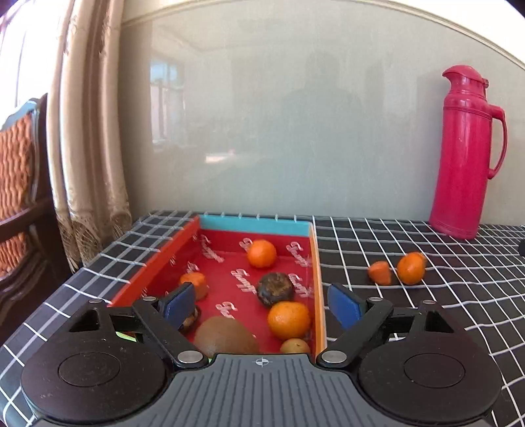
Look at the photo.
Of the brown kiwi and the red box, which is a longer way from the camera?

The red box sits farther back.

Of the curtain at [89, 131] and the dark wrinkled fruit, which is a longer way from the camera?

The curtain sits farther back.

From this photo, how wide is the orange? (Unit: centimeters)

Approximately 3.8 cm.

